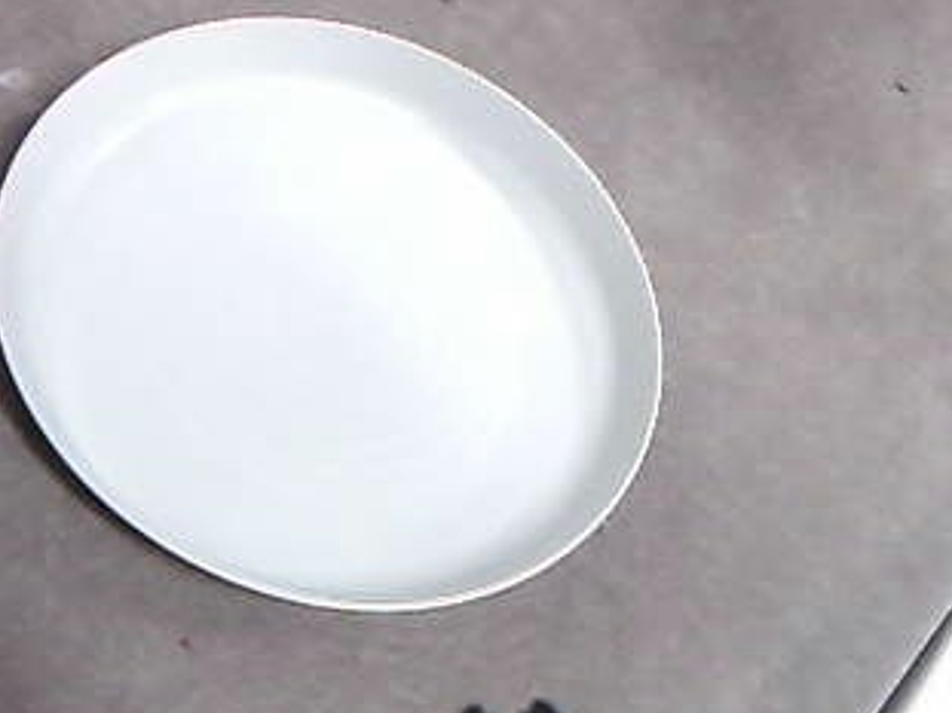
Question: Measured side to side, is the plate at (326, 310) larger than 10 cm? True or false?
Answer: true

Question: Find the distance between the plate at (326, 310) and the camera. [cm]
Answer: 39 cm

